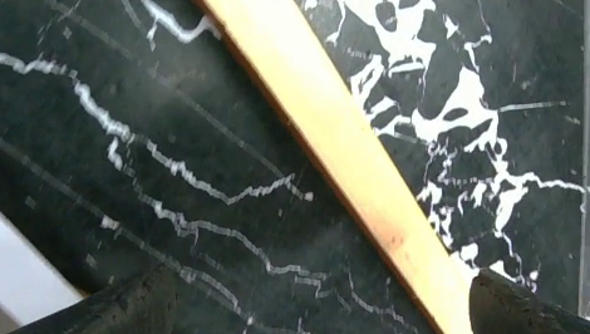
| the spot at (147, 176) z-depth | 150 millimetres |
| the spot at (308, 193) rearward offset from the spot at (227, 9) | 37 millimetres |
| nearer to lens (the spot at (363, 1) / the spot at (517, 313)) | the spot at (517, 313) |
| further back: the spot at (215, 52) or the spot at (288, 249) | the spot at (288, 249) |
